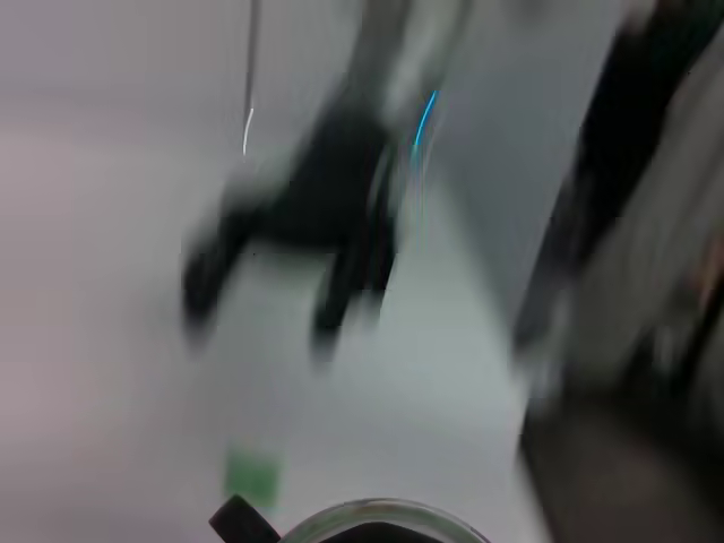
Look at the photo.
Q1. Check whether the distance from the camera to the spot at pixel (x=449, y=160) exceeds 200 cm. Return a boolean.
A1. false

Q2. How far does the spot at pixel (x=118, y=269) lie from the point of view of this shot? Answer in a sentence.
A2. I'd estimate 54.2 cm.

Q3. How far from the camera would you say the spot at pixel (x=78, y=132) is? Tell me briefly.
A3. Estimated at 71.8 cm.

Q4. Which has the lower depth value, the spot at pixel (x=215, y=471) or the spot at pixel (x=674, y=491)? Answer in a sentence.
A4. The spot at pixel (x=215, y=471) is closest.

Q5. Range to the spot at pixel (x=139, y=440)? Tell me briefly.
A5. Roughly 41.1 cm from the viewpoint.

